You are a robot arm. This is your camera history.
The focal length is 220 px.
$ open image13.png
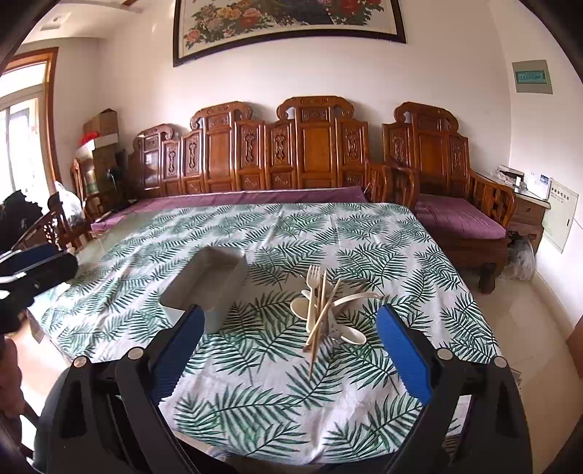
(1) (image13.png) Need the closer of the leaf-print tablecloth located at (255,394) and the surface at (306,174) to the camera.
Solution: The leaf-print tablecloth located at (255,394).
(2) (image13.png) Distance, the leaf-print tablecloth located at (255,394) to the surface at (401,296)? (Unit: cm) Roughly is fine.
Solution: 32 centimetres.
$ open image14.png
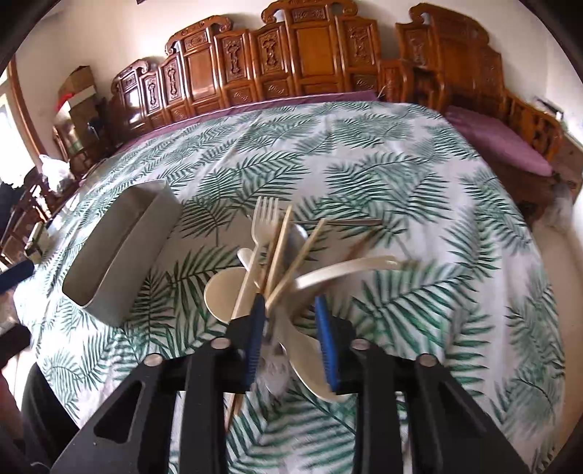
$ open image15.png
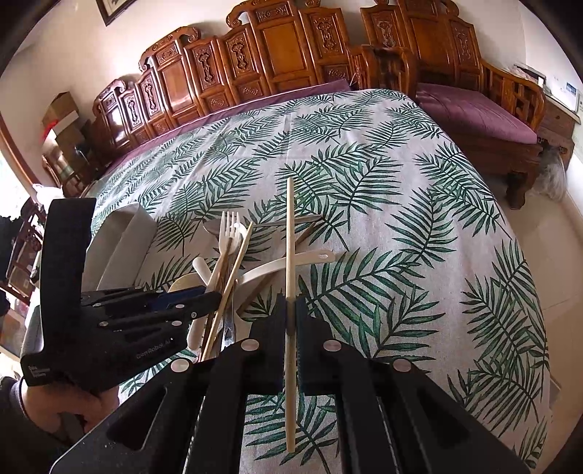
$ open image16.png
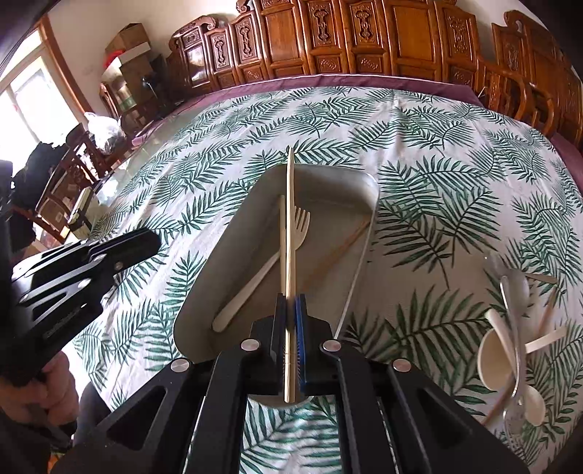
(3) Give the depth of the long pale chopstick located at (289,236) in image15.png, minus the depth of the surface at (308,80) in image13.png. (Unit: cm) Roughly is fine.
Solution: -108 centimetres.
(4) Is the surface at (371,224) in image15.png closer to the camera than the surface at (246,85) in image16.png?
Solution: Yes.
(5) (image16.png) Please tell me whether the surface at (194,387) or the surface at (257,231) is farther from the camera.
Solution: The surface at (257,231).
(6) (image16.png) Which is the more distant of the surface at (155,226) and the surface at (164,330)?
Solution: The surface at (155,226).
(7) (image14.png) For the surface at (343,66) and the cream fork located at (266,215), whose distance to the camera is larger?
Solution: The surface at (343,66).
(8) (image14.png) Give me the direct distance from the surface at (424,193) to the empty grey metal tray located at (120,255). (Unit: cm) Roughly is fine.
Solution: 37 centimetres.
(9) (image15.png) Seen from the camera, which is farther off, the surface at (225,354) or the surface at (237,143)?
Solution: The surface at (237,143).
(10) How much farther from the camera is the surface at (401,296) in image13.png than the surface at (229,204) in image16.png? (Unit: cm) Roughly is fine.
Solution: 10 centimetres.
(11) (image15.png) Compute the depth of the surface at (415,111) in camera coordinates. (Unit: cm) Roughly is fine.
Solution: 37 centimetres.
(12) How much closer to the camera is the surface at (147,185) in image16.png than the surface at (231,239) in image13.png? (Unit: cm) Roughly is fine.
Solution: 23 centimetres.
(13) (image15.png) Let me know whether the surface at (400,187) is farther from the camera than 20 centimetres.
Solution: Yes.
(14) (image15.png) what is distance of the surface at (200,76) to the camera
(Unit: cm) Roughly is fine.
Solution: 98 centimetres.
